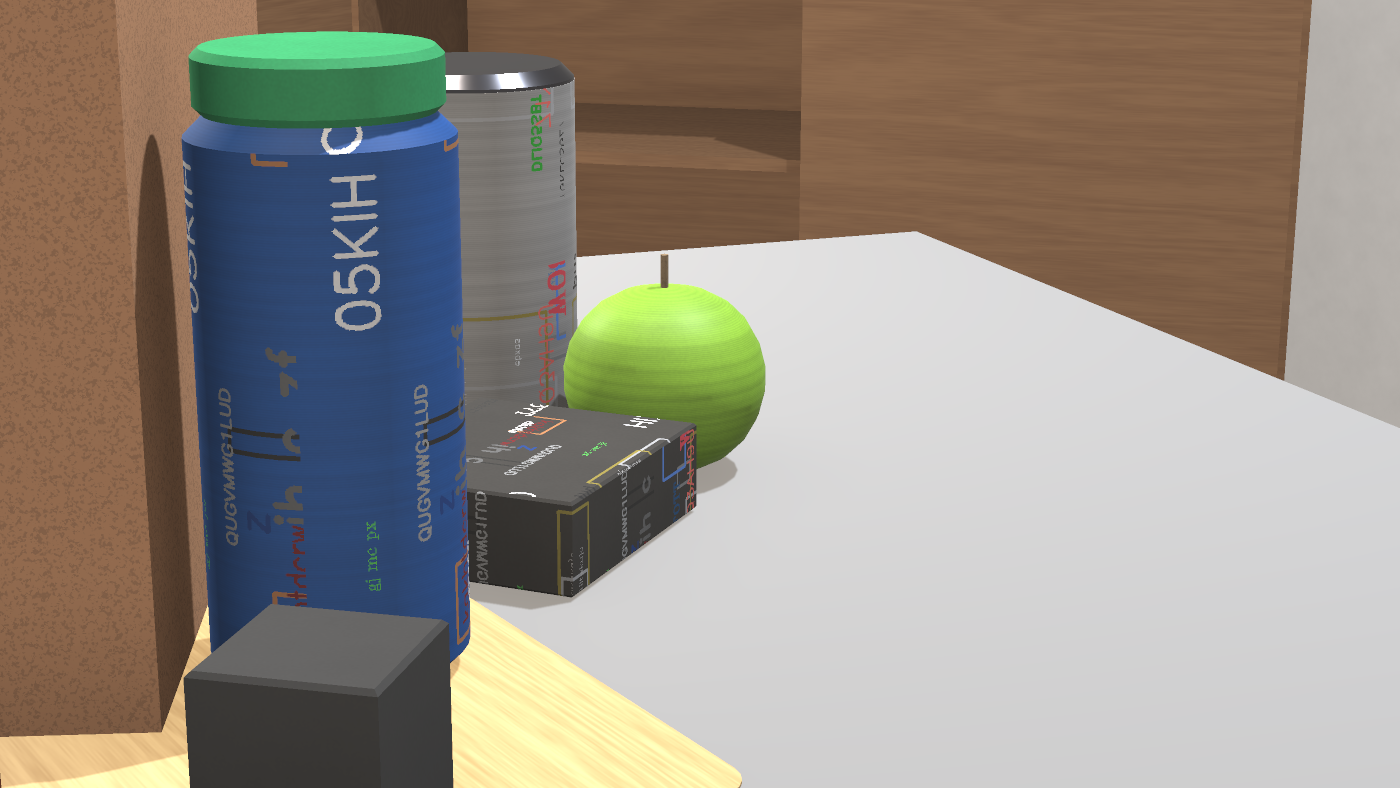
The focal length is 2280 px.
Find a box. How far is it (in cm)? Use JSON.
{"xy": [569, 491], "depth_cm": 60.1}
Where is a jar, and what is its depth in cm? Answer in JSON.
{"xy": [328, 327], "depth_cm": 50.1}
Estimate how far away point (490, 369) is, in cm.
70.3
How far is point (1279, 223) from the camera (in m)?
1.747
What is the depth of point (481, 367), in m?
0.703
